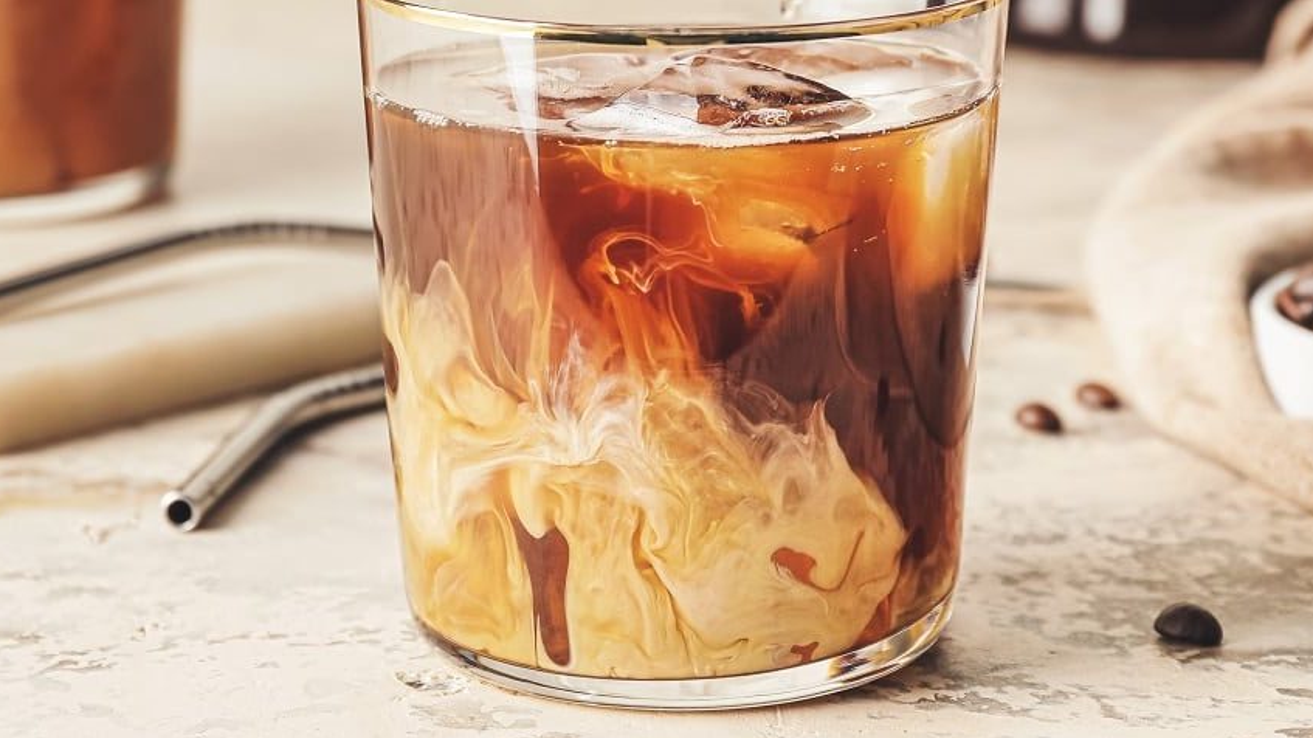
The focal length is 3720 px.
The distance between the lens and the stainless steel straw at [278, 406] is 0.569 metres.
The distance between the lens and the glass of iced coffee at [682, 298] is 0.463 metres.
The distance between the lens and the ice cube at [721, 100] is 0.465 metres.
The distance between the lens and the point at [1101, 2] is 0.795 metres.
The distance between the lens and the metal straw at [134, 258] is 0.624 metres.
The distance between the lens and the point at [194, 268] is 0.634 metres.
